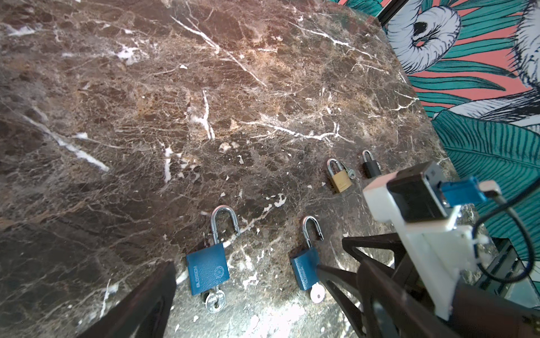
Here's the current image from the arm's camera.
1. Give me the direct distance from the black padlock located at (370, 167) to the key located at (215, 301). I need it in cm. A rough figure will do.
31 cm
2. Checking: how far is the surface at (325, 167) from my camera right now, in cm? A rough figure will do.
32 cm
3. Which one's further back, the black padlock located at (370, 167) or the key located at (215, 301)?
the black padlock
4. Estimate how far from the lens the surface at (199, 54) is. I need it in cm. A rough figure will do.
28 cm
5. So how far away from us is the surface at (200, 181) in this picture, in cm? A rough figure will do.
22 cm
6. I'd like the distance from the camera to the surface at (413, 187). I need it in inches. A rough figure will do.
5 in
